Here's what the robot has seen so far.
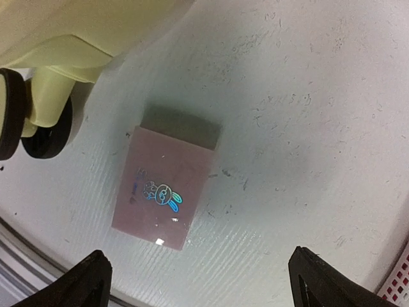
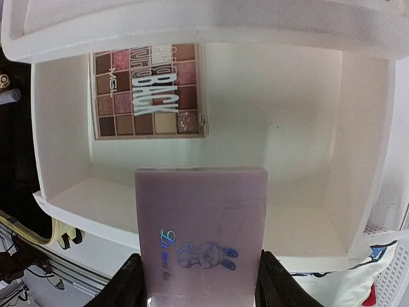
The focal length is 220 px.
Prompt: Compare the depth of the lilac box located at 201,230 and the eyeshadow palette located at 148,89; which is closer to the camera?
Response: The lilac box.

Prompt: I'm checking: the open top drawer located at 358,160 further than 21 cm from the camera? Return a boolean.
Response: False

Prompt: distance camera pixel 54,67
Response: Around 14.2 cm.

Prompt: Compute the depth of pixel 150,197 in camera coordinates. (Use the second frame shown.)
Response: Around 8.1 cm.

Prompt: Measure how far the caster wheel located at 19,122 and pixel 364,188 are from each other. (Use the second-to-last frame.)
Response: Around 24.2 cm.

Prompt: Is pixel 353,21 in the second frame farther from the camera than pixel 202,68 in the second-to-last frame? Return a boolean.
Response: False

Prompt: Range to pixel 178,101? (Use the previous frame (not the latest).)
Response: Around 13.6 cm.

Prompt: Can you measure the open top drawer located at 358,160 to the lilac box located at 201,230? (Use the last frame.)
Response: Around 11.0 cm.

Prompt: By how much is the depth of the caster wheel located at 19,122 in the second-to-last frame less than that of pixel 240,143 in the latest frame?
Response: 8.2 cm.

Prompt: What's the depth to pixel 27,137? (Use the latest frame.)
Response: Around 41.9 cm.

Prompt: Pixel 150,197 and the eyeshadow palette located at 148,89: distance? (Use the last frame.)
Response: Around 11.5 cm.

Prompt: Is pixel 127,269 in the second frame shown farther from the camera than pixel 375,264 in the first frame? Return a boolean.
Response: False

